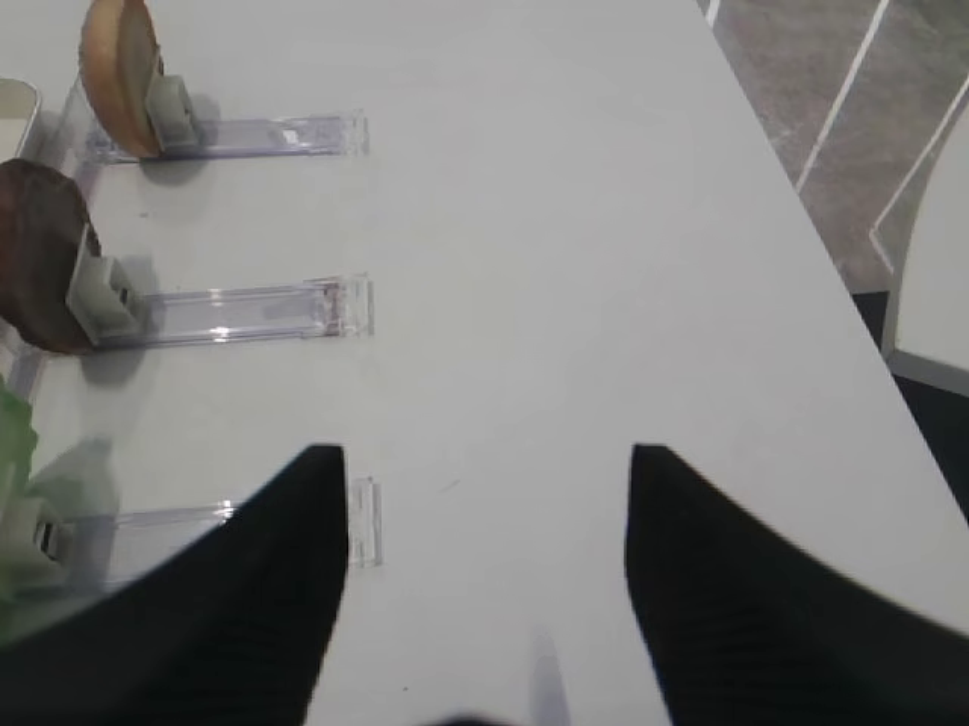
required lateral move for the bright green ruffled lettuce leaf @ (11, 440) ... left
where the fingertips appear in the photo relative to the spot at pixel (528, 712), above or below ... above
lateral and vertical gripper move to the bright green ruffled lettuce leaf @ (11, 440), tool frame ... 19 centimeters to the left, 8 centimeters down
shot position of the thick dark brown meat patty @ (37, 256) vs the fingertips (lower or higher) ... higher
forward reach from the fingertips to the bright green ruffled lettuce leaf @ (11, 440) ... 16 centimeters
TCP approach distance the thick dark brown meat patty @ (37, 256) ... 22 centimeters
